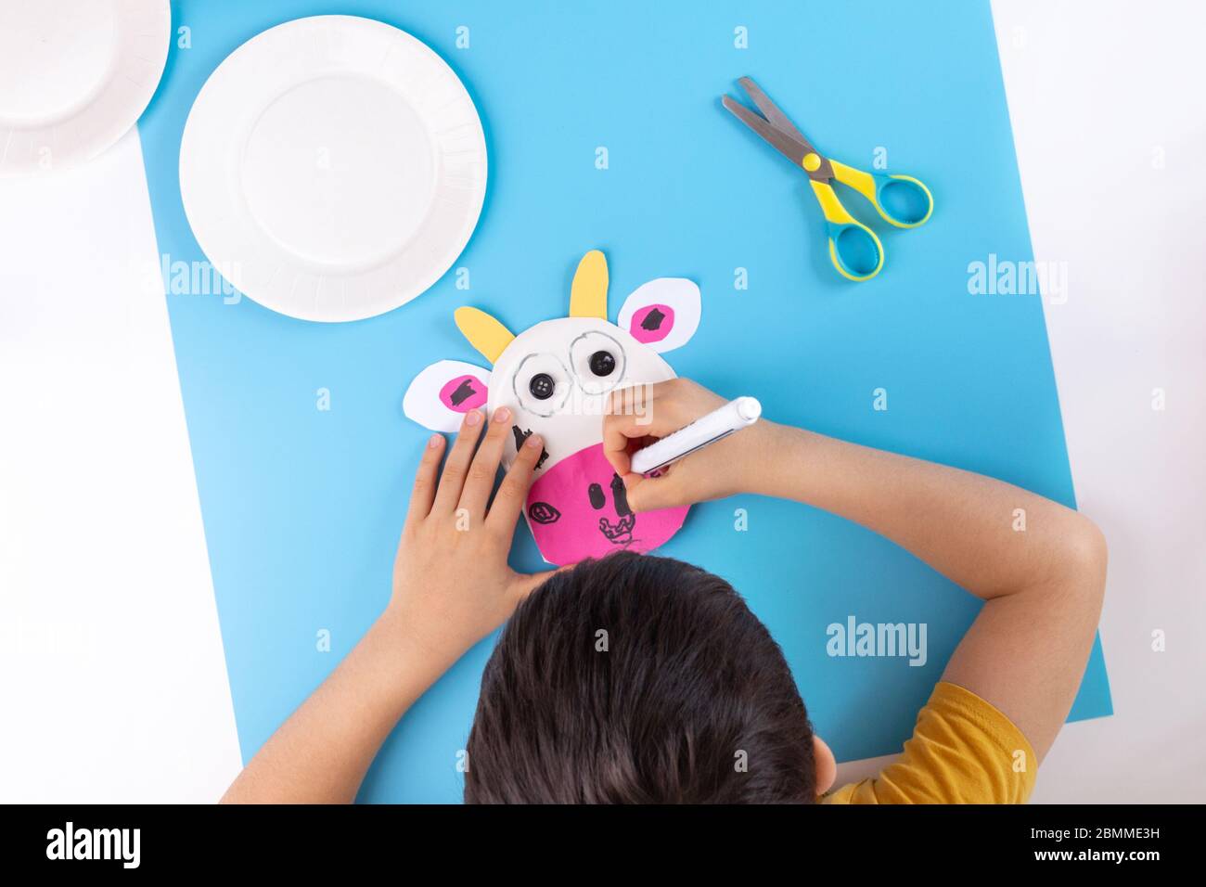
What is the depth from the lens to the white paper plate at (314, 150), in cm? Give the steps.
Edges: (179, 169), (487, 169)
Real span parallel to the image plane: about 23.8 cm
Apparent span = 487 - 179 = 308 px
Focal length: about 840 px
Distance from the camera = focal length * real span / apparent span = 840 * 23.8 / 308 = 64.9 cm
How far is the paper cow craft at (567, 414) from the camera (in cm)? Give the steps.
Edges: (589, 251), (589, 558)
Real span parallel to the image plane: about 24.3 cm
Apparent span = 558 - 251 = 307 px
Distance from the camera = focal length * real span / apparent span = 840 * 24.3 / 307 = 66.5 cm
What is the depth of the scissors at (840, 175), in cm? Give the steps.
Edges: (741, 76), (907, 230)
Real span parallel to the image plane: about 17.8 cm
Apparent span = sqrt((907 - 741)^2 + (230 - 76)^2) = 226 px
Distance from the camera = focal length * real span / apparent span = 840 * 17.8 / 226 = 66.2 cm
